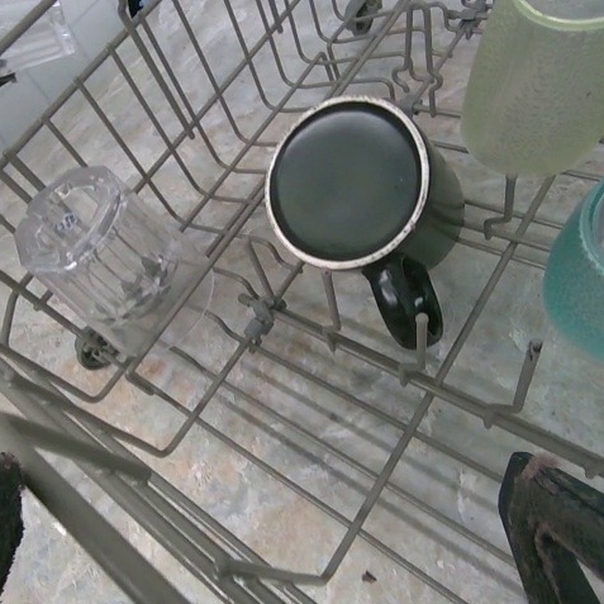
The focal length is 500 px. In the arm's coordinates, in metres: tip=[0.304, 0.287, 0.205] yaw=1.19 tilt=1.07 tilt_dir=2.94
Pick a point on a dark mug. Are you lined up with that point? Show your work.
Dark mug: at (366, 199)
Going straight down, the gripper lands at: (382, 572)
Gap right in the picture: about 0.026 m (measured parallel to the ground, though from here the point appears left of the landing spot)
Gap up in the picture: about 0.139 m
Picture right, in the arm's axes = (cos(yaw), sin(yaw)) = (cos(1.19), sin(1.19)) = (0.372, 0.928)
Picture up, in the arm's axes = (-sin(yaw), cos(yaw)) = (-0.928, 0.372)
Move = gap right * picture right + gap up * picture up = 0.026 * (0.372, 0.928) + 0.139 * (-0.928, 0.372) = (-0.119, 0.076) m
New position = tip + move = (0.304, 0.287) + (-0.119, 0.076) = (0.185, 0.363) m
Distance to move = sqrt((-0.119)^2 + 0.076^2) = 0.141 m
Lined up (within 0.02 m)? 0.141 >= 0.02, so no
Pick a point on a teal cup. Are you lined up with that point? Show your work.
Teal cup: at (597, 271)
Going straight down, the gripper lands at: (382, 572)
Gap right in the picture: about 0.101 m
Gap up in the picture: about 0.082 m
Picture right, in the arm's axes = (cos(yaw), sin(yaw)) = (cos(1.19), sin(1.19)) = (0.372, 0.928)
Picture up, in the arm's axes = (-sin(yaw), cos(yaw)) = (-0.928, 0.372)
Move = gap right * picture right + gap up * picture up = 0.101 * (0.372, 0.928) + 0.082 * (-0.928, 0.372) = (-0.039, 0.124) m
New position = tip + move = (0.304, 0.287) + (-0.039, 0.124) = (0.265, 0.411) m
Distance to move = sqrt((-0.039)^2 + 0.124^2) = 0.130 m
Lined up (within 0.02 m)? 0.130 >= 0.02, so no
